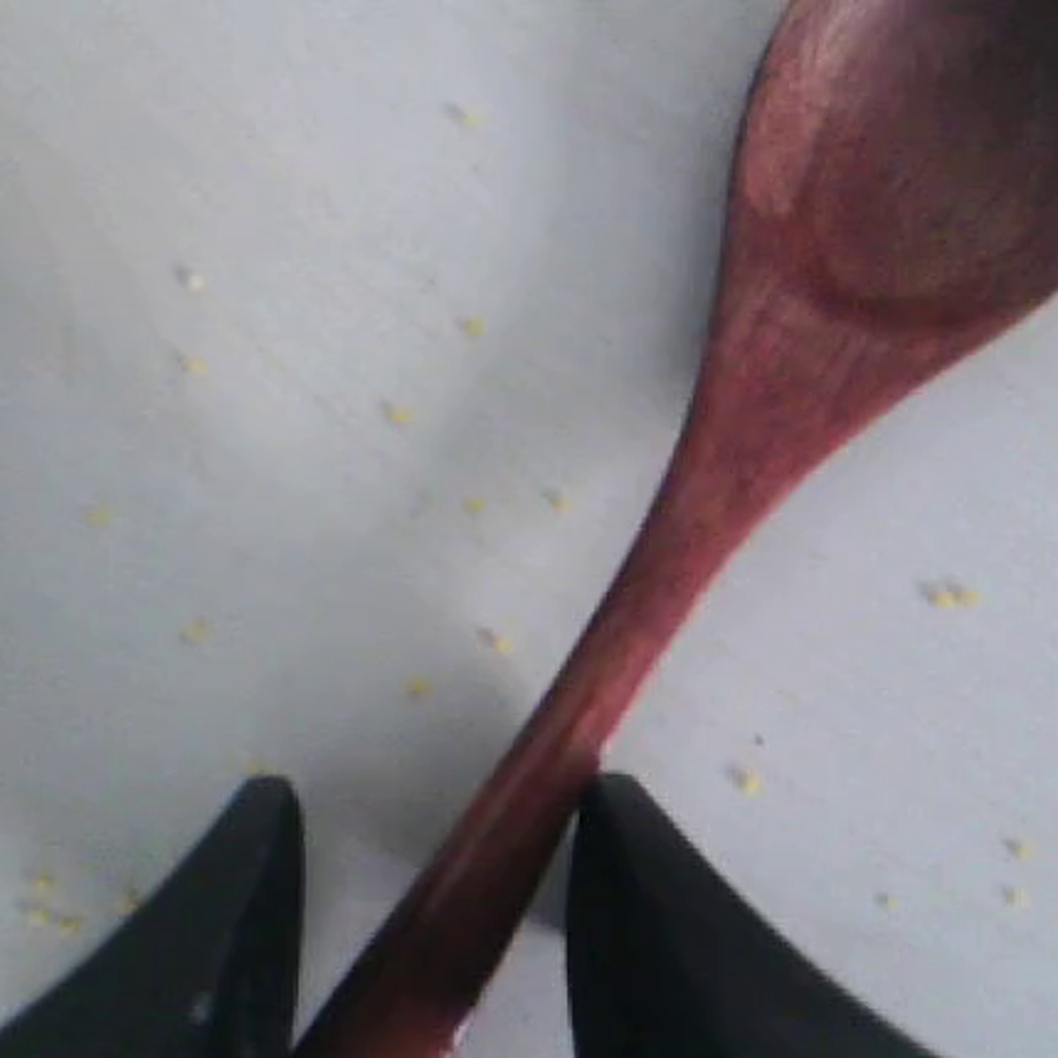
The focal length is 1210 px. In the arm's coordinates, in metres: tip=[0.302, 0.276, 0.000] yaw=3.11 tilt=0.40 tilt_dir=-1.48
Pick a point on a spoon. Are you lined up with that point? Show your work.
Spoon: pixel (943, 154)
Spot straight below the gripper: (443, 862)
Gap right in the image ~ 0.045 m
Gap up in the image ~ 0.068 m
Image right, in the arm's axes = (cos(yaw), sin(yaw)) = (cos(3.11), sin(3.11)) = (-1.000, 0.032)
Image up, in the arm's axes = (-sin(yaw), cos(yaw)) = (-0.032, -1.000)
Move = gap right * image right + gap up * image up = 0.045 * (-1.000, 0.032) + 0.068 * (-0.032, -1.000) = (-0.047, -0.067) m
New position = tip + move = (0.302, 0.276) + (-0.047, -0.067) = (0.255, 0.209) m
Distance to move = sqrt((-0.047)**2 + (-0.067)**2) = 0.082 m
Lined up (within 0.02 m)? 0.082 >= 0.02, so no
